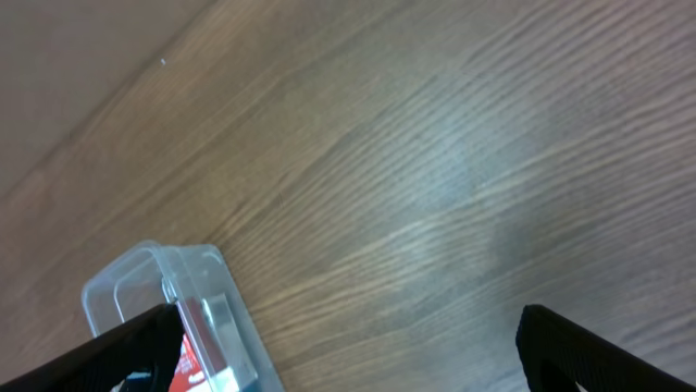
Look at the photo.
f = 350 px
How far do I need to slide sideways to line up with the container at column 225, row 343?
(a) right 5 inches
(b) left 5 inches
Answer: b
Please tell me how far I should go up or down in the gripper's own frame to center on the container.
(a) down 9 inches
(b) up 9 inches
Answer: a
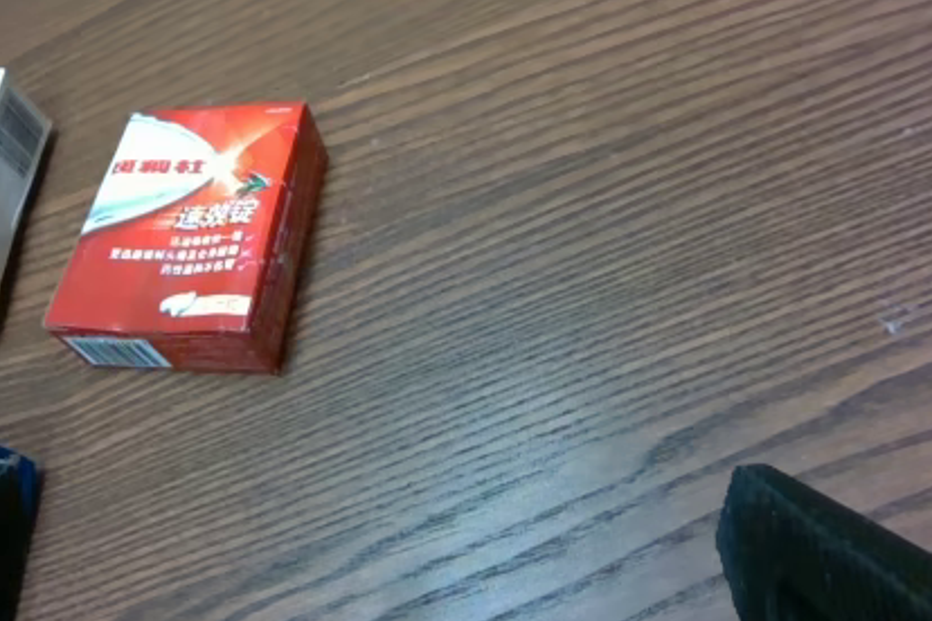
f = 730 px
How far do I need to slide sideways to line up with the red box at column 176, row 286?
(a) left 2 inches
(b) right 2 inches
Answer: a
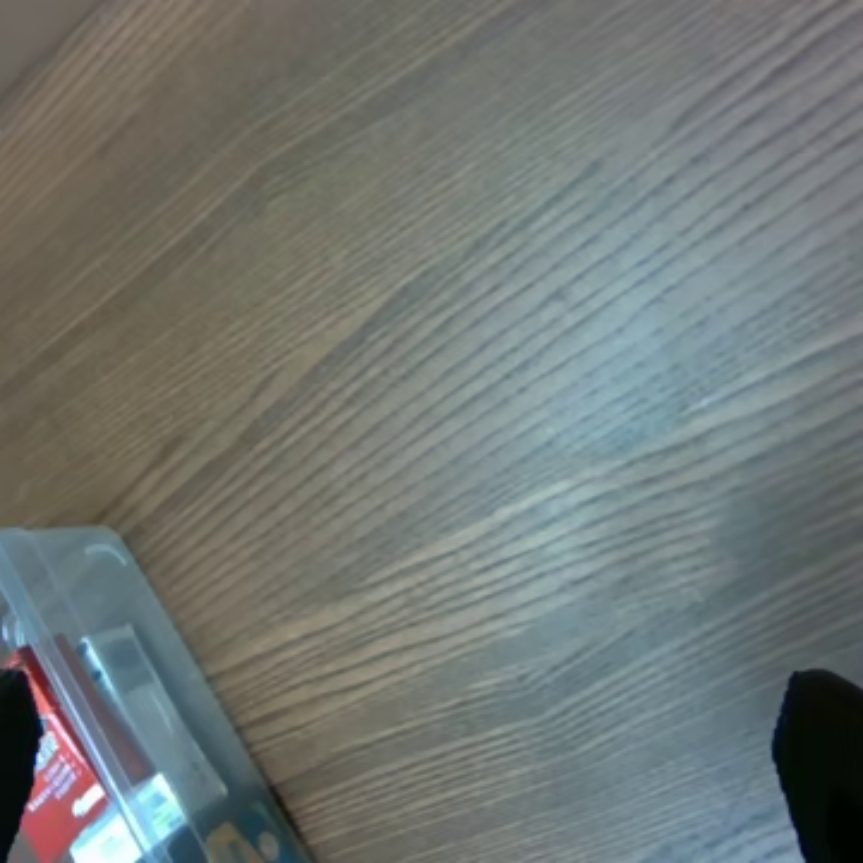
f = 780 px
How far do I need to slide sideways to line up with the container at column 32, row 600?
(a) left 7 inches
(b) right 7 inches
Answer: a
